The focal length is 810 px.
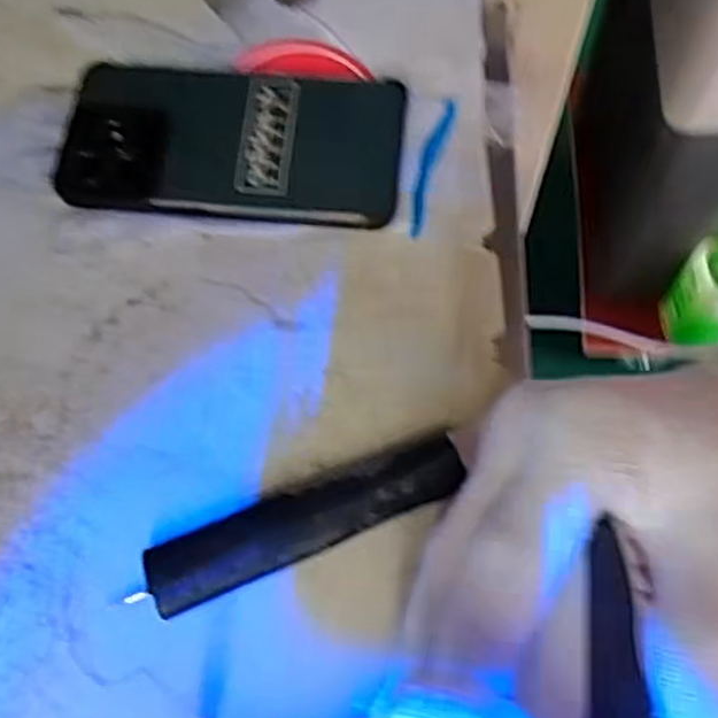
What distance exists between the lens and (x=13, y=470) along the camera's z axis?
0.346 metres

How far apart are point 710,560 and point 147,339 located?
0.805ft

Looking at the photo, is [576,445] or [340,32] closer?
[576,445]

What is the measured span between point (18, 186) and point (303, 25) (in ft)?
0.530

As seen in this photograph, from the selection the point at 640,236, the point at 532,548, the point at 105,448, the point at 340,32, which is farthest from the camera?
the point at 640,236

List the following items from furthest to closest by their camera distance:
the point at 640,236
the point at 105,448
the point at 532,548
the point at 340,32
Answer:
1. the point at 640,236
2. the point at 340,32
3. the point at 105,448
4. the point at 532,548

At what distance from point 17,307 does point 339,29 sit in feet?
0.677

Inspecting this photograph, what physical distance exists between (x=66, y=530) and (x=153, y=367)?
0.254 ft

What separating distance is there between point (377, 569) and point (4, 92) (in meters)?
0.301

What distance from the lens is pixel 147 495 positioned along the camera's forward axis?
1.118 feet

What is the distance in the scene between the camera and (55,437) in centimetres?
35.1

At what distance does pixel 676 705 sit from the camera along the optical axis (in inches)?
8.35

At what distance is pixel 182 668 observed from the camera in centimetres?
31.7

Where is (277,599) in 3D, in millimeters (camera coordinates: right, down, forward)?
(-32, 94, 324)

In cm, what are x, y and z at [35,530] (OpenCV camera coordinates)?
(-13.4, 7.1, 33.7)

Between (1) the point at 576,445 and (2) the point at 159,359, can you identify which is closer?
(1) the point at 576,445

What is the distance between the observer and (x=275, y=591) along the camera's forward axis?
32.4 centimetres

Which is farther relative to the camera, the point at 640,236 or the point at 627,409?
the point at 640,236

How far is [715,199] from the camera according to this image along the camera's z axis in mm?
824

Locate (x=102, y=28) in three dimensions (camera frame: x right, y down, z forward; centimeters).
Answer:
(-13.2, -17.0, 40.4)

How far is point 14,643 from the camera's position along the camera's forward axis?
32.0cm

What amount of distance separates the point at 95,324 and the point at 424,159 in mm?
174

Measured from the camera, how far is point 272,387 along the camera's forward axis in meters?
0.359
